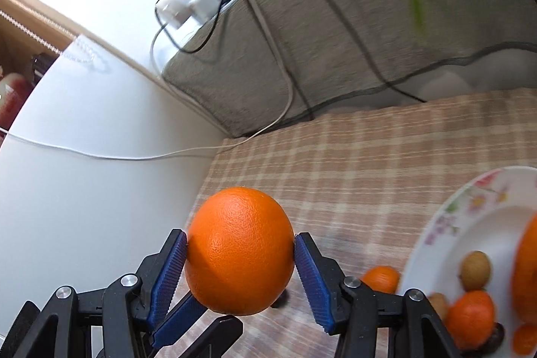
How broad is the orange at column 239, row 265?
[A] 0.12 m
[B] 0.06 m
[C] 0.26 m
[B] 0.06 m
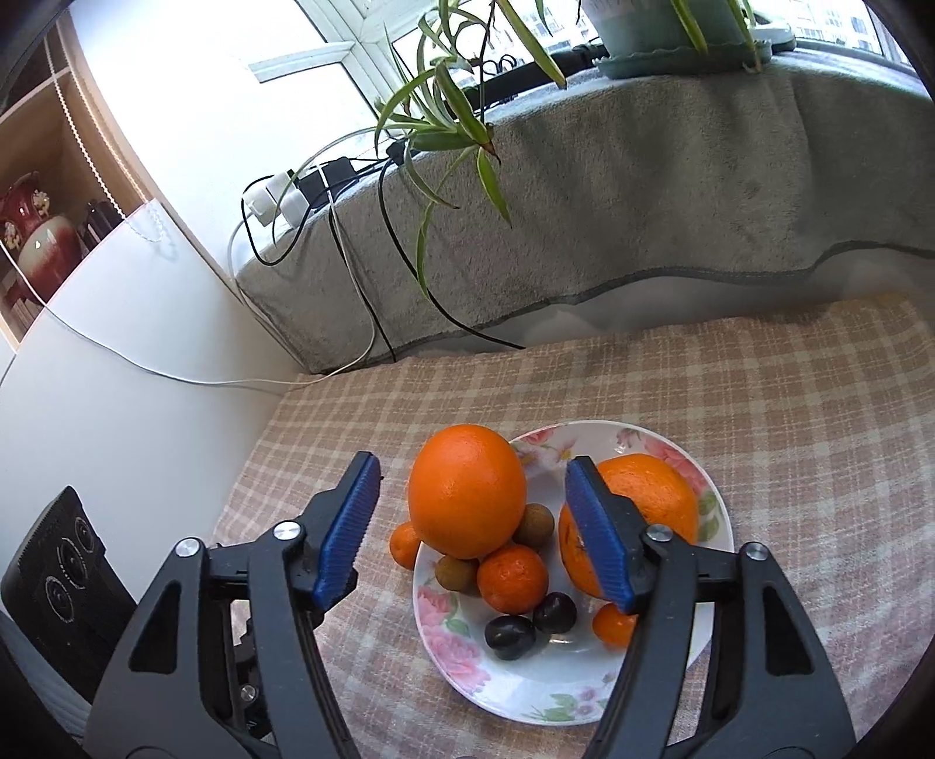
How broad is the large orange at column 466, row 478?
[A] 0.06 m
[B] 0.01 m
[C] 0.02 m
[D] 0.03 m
[A] 0.06 m
